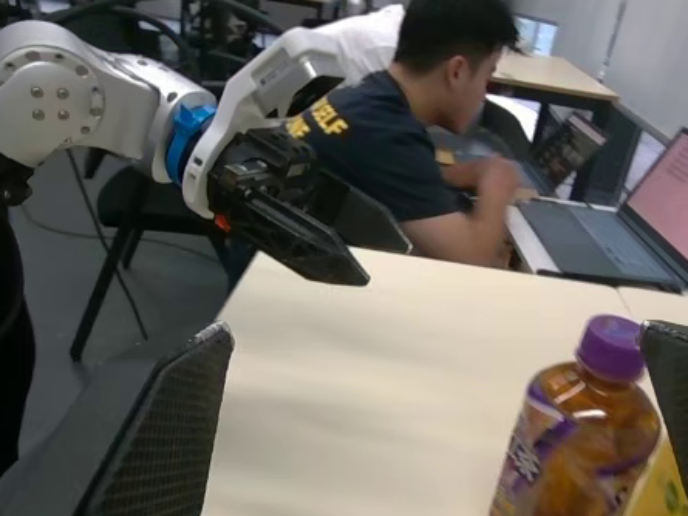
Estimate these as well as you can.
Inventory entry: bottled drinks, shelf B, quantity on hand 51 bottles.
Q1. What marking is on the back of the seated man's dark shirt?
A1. It has yellow printed lettering on it.

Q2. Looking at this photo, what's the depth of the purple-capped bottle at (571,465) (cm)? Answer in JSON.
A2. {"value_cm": 26.4}

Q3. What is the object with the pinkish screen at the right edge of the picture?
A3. An open laptop

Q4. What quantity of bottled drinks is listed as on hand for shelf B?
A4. The entry lists 51 bottles on hand.

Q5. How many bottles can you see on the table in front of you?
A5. There is one bottle on the table.

